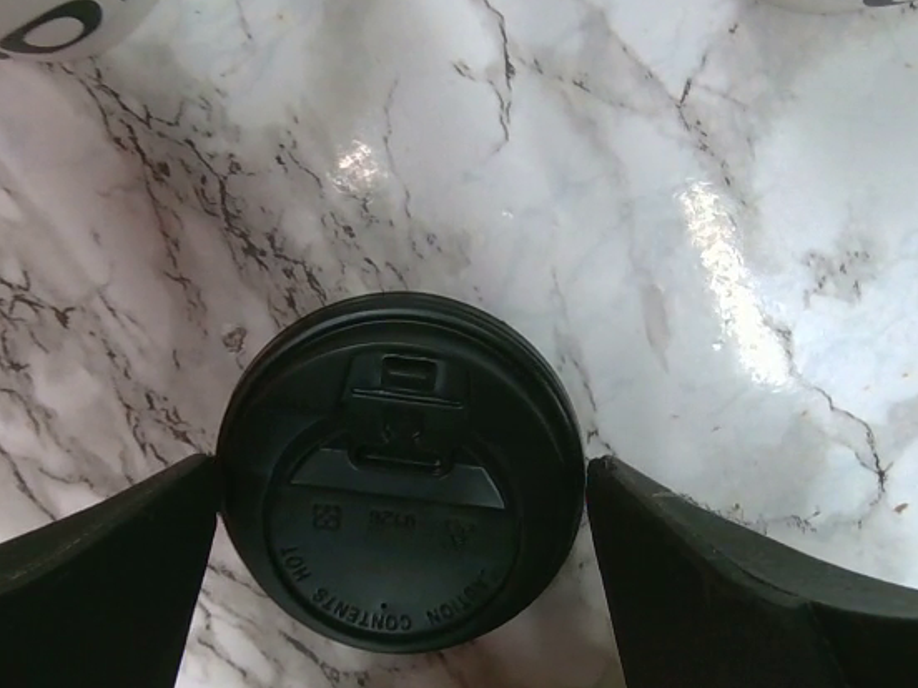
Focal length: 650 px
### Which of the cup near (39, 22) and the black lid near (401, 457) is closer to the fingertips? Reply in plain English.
Closest is the black lid.

